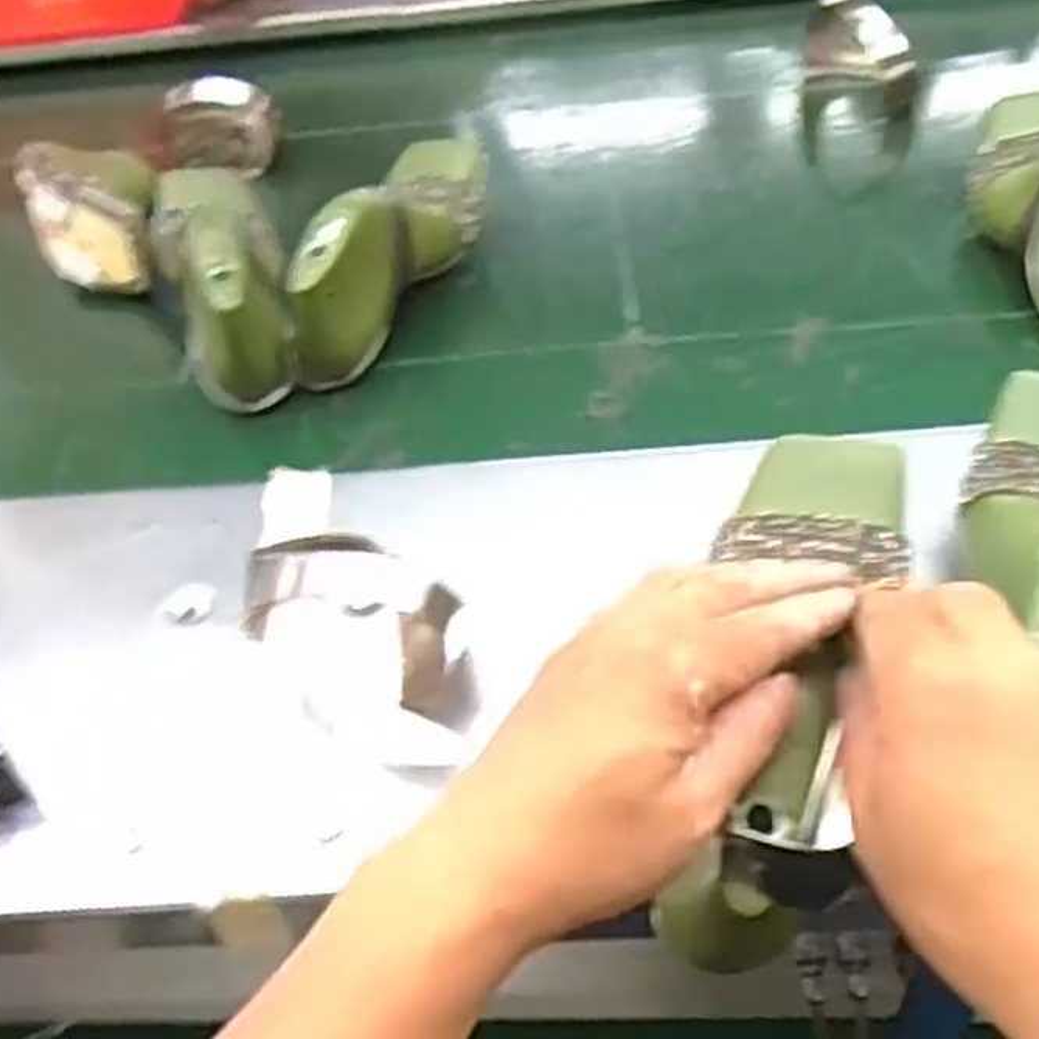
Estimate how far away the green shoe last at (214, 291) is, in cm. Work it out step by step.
Edges: (192, 168), (266, 410)
True span ~ 17.3 cm
Span in pixels = sqrt((266 - 192)**2 + (410 - 168)**2) = 253 px
Focal length ~ 1120 px
Distance = focal length * true span / span in pixels = 1120 * 17.3 / 253 = 76.6 cm
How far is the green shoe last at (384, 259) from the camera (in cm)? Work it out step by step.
Edges: (483, 147), (296, 368)
True span ~ 19.9 cm
Span in pixels = sqrt((483 - 296)**2 + (368 - 147)**2) = 289 px
Distance = focal length * true span / span in pixels = 1120 * 19.9 / 289 = 77.1 cm
